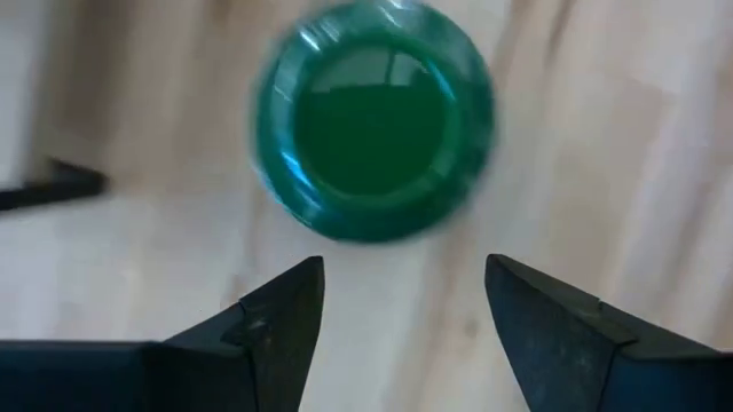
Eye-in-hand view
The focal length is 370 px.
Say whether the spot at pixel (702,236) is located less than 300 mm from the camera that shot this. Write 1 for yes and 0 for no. 1
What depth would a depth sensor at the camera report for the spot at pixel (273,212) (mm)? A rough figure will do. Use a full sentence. Relative to the camera, the spot at pixel (273,212) sits at a depth of 176 mm.
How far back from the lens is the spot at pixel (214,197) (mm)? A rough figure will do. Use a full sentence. The photo places the spot at pixel (214,197) at a depth of 175 mm.
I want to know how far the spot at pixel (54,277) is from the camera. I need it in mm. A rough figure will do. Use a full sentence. The estimated depth of the spot at pixel (54,277) from the camera is 178 mm.
